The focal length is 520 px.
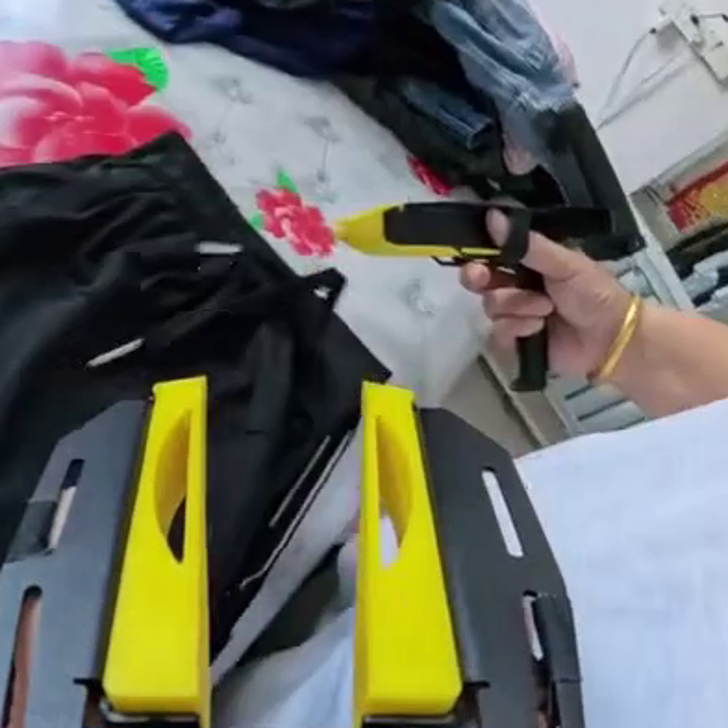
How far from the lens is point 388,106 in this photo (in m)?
0.738

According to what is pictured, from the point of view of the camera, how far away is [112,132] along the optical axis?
431 mm

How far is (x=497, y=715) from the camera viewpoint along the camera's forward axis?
59mm

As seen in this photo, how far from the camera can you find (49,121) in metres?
0.387

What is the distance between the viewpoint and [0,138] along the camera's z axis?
1.134 feet

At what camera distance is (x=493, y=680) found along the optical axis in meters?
0.064

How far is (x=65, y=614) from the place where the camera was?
0.202 ft
